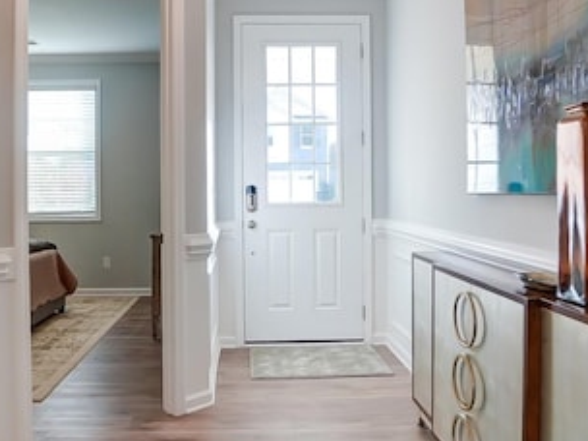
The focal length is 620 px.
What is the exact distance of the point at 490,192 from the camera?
263 centimetres

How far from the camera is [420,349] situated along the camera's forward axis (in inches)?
114

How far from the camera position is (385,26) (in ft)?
15.1

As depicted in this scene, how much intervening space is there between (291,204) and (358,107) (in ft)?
2.90

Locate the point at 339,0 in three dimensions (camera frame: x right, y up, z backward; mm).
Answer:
(334, 1658, -4589)

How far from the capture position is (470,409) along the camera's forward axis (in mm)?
2202

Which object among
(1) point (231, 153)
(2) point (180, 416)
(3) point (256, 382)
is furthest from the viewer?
(1) point (231, 153)

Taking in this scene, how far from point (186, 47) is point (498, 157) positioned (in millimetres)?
1648

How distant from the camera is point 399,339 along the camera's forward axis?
14.2 feet

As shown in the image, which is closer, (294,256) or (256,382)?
(256,382)

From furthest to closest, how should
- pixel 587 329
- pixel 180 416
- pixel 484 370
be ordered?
pixel 180 416
pixel 484 370
pixel 587 329

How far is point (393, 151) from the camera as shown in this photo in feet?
14.6

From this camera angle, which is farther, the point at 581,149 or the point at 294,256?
the point at 294,256

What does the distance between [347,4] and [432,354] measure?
2.91 metres

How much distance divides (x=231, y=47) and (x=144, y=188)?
2.79 meters

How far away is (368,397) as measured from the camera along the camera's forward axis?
3.51 metres

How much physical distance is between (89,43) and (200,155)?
146 inches

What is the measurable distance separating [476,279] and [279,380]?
1949 millimetres

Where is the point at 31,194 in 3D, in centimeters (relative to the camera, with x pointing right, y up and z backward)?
(-294, 30, -670)

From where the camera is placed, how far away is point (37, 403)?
3377 millimetres

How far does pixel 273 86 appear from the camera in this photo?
178 inches

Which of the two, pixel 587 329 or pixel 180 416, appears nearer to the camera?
pixel 587 329

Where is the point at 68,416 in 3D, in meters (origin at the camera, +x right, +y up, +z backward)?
(-1.18, -1.02, -3.18)
